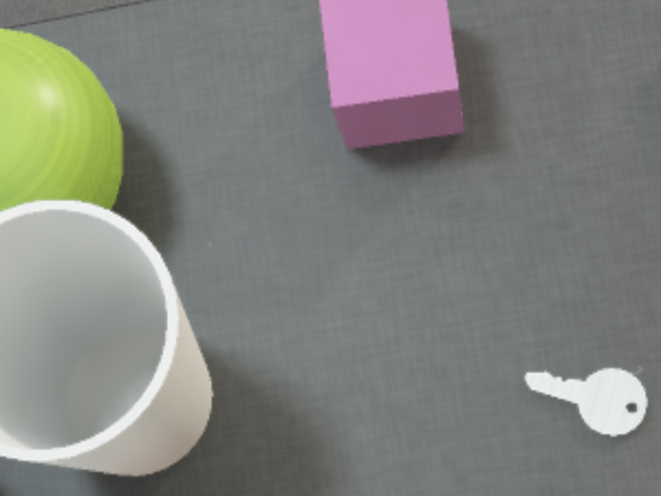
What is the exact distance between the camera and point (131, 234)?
485 millimetres

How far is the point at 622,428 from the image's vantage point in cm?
55.7

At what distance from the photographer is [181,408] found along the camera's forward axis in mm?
519

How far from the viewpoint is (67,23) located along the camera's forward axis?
62.8 cm

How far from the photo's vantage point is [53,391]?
573 millimetres

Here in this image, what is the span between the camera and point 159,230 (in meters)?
0.600

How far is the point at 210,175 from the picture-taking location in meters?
0.604

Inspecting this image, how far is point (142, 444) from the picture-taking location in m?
0.506

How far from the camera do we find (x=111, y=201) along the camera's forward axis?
1.873 ft
